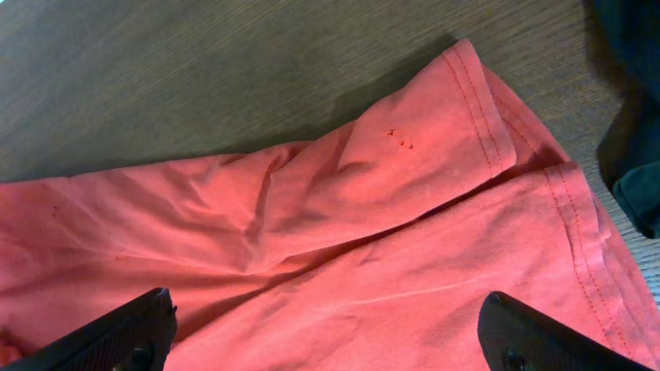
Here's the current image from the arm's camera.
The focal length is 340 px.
Suppose you drive the end effector forward by 6 cm. Would you still come up short of the dark garment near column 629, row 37? Write 1 for yes and 0 for no. -> 1
How much more forward travel do the fingers need to be level with the red fabric near column 331, row 246? In cm, please. -> 11.7 cm
Does the extended centerline of the gripper come within 3 cm of the red fabric near column 331, row 246? Write 1 for yes and 0 for no. -> 0
pointing at the dark garment: required horizontal and vertical move
In cm, please. -> Right 14.7 cm / up 6.9 cm
